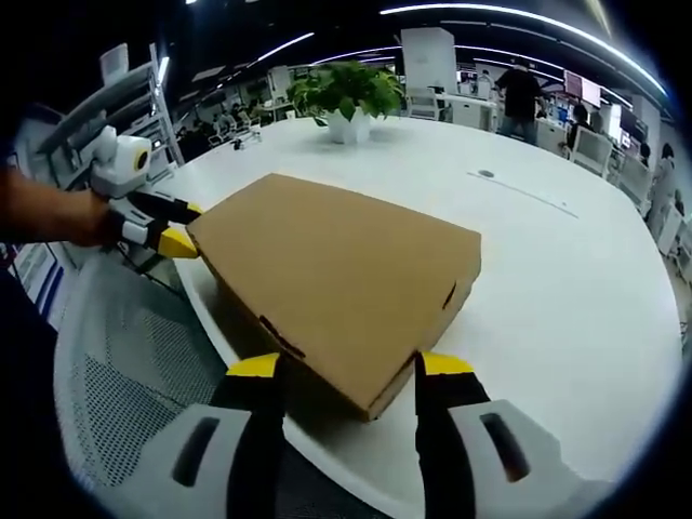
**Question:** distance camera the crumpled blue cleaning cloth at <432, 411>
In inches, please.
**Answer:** I don't see any crumpled blue cleaning cloth in this image.

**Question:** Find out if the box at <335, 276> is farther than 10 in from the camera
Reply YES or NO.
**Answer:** NO.

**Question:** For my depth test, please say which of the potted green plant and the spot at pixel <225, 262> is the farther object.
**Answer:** The potted green plant sits farther back.

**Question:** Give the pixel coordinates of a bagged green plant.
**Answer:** I can't spot any bagged green plant.

